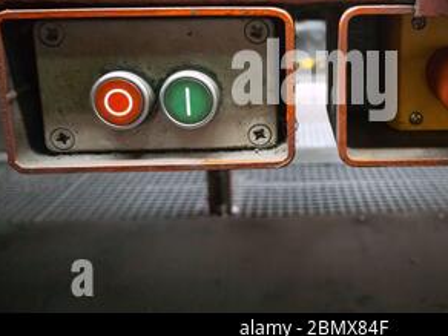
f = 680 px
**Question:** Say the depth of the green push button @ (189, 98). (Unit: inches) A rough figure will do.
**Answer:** 13

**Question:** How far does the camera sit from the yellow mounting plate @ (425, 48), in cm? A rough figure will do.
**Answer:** 36

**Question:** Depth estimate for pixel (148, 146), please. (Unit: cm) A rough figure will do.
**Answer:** 33

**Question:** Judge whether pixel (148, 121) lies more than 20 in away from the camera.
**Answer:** no

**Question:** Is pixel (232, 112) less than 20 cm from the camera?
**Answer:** no

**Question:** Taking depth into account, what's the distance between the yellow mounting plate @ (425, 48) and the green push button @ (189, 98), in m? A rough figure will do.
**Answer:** 0.13

